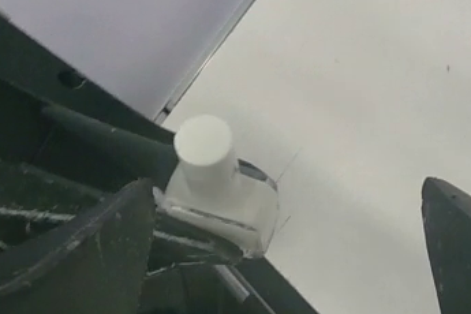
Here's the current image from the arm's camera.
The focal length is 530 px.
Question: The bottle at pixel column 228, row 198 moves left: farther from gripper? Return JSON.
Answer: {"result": true}

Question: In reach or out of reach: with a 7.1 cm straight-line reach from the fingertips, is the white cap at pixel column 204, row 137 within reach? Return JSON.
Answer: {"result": true}

